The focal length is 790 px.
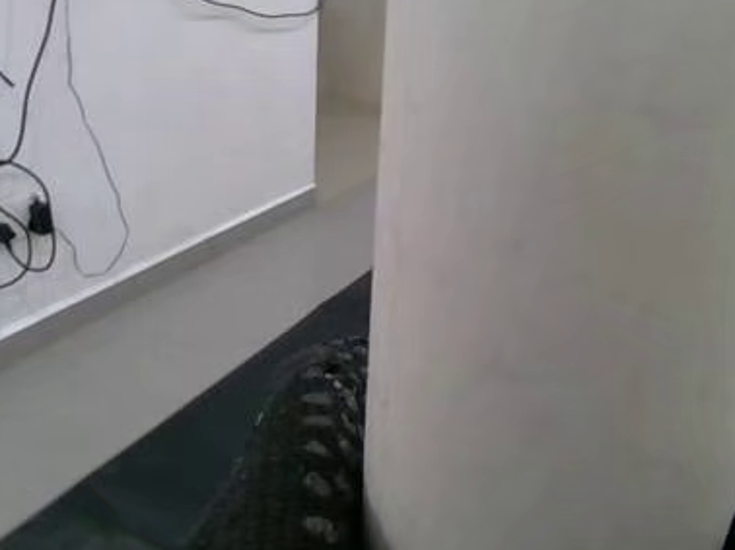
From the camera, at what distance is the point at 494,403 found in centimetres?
5.5

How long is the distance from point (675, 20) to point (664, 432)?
28 millimetres

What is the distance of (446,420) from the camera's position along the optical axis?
0.187ft

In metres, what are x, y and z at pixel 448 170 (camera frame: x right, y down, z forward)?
(0.006, -0.007, 0.055)

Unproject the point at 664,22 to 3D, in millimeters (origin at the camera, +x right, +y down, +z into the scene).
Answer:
(19, -16, 49)

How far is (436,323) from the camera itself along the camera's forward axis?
0.186 feet

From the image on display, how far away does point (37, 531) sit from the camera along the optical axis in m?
0.284

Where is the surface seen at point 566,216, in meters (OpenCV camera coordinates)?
(0.013, -0.004, 0.052)

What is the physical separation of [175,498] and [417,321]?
10.61 inches

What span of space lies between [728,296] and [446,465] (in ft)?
0.078

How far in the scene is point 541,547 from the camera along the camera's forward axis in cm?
5.6

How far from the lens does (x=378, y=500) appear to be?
64mm

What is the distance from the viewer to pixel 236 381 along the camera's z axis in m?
0.376

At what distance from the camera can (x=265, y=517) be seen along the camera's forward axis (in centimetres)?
6.2

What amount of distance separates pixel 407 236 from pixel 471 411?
1.4cm

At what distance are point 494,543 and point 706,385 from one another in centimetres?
1.9

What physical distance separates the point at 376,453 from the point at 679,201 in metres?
0.031

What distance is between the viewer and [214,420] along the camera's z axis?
34.7cm
